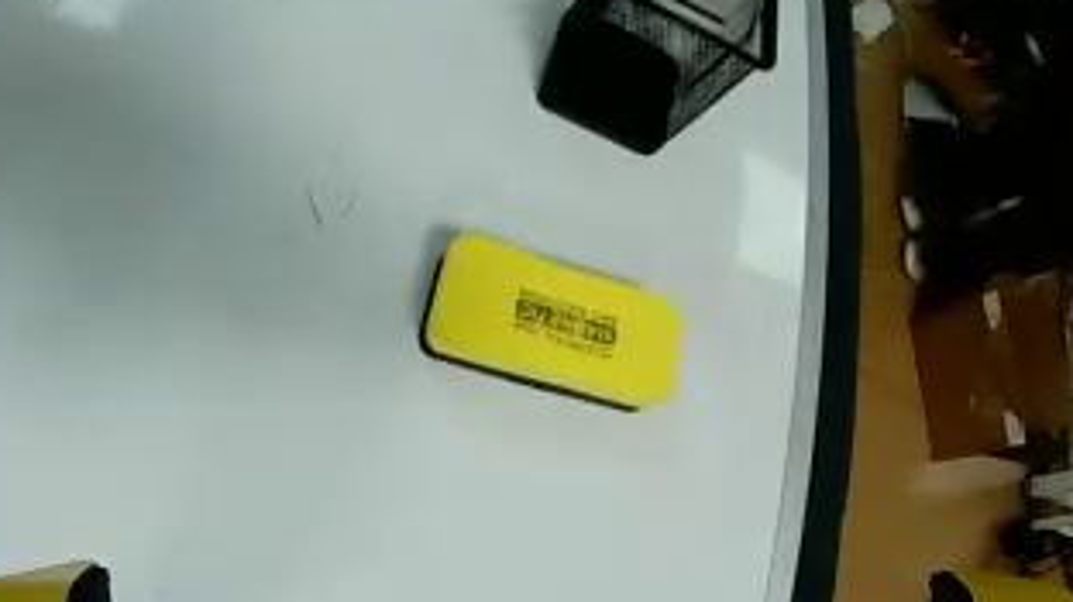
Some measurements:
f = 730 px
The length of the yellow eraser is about 11 cm.
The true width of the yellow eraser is 5 cm.
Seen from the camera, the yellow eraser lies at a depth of 29 cm.
